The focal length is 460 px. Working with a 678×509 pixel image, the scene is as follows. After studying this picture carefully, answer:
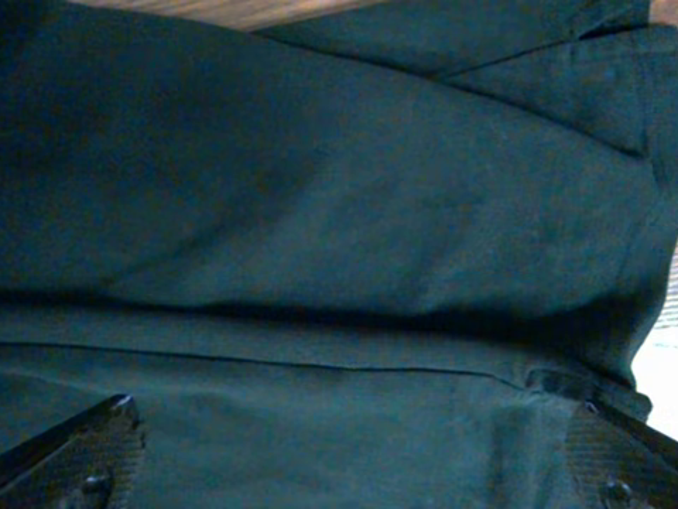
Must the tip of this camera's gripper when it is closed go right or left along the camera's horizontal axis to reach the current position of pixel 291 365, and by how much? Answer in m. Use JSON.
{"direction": "left", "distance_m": 0.024}

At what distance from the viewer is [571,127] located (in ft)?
0.629

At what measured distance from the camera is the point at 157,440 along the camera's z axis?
0.219 m

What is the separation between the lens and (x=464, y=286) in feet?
0.666

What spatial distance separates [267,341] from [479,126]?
0.131 metres

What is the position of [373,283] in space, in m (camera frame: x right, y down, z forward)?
(0.016, 0.013, 0.206)

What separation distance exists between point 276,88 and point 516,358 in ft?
0.509

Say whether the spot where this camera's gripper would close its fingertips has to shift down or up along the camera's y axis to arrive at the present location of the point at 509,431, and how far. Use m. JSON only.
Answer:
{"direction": "down", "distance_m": 0.045}

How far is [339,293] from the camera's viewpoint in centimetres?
20.7

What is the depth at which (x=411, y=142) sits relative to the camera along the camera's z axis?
0.198 metres

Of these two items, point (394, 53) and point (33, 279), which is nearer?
point (394, 53)

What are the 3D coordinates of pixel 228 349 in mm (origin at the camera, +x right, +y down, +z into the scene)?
(-49, 43, 207)

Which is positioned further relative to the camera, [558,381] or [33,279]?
[33,279]

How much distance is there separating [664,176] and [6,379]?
0.311 meters

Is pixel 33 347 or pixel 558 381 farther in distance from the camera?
pixel 33 347

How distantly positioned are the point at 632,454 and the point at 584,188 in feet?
0.479

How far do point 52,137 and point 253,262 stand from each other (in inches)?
4.21

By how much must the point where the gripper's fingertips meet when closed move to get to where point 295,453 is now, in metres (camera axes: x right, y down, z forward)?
(-0.023, 0.058, 0.120)

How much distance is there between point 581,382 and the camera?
189mm

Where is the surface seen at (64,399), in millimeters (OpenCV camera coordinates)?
(-129, 68, 219)

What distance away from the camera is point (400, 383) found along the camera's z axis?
0.204 metres

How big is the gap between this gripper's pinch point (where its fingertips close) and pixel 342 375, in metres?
0.112

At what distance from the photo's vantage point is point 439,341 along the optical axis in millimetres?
200

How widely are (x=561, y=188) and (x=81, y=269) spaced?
0.219 metres

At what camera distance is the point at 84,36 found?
0.203 meters
